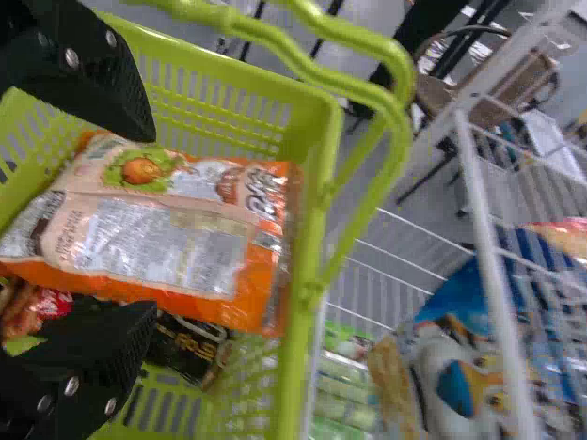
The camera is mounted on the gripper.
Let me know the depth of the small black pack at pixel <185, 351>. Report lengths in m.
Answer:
Approx. 0.350 m.
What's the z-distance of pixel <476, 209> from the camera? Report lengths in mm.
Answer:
Approx. 280 mm.
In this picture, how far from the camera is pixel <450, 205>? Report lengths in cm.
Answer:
Approx. 202.1 cm.
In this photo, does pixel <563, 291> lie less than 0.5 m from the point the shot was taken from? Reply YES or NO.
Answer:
YES.
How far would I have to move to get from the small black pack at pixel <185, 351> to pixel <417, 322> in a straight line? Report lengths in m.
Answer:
Approx. 0.273 m.
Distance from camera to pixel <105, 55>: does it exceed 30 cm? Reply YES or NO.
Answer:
NO.
